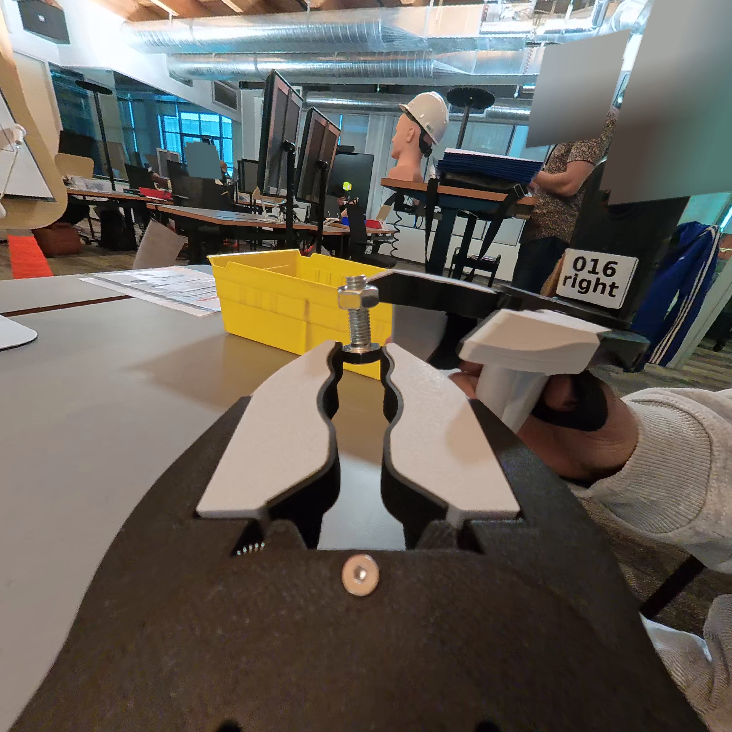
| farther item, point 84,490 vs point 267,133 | point 267,133 |
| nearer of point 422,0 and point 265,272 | point 265,272 |
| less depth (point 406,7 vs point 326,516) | point 326,516 |
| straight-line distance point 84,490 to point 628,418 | 339 millimetres |
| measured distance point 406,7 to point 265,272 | 5148 millimetres |
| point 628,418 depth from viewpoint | 185 millimetres |
